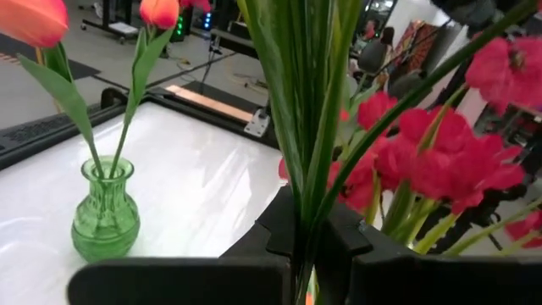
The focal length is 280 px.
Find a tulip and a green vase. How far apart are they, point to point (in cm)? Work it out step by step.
Tulip: at (153, 13), depth ~ 26.3 cm
Green vase: at (106, 220), depth ~ 31.1 cm
Offset in the image plane ~ 22.4 cm
Depth offset = 31.1 - 26.3 = 4.8 cm
Total distance = sqrt(offset in the image plane**2 + depth offset**2) = sqrt(22.4**2 + 4.8**2) = 22.9 cm
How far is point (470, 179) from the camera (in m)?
0.110
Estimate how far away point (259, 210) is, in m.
0.526
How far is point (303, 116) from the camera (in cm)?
8.8
